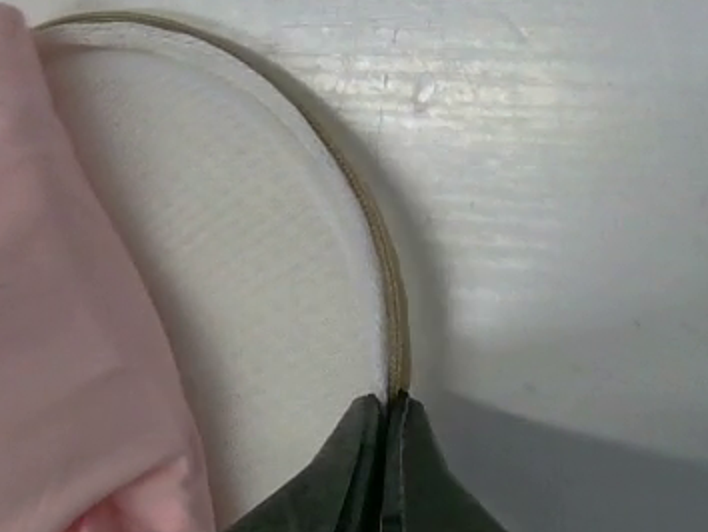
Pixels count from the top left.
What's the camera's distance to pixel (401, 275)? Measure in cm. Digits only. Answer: 15.4
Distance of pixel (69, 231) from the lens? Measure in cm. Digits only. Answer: 16.1
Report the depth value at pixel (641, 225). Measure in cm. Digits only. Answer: 13.5
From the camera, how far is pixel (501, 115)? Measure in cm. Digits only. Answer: 14.4
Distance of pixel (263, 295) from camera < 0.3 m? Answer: yes
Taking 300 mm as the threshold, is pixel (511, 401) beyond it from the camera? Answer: no
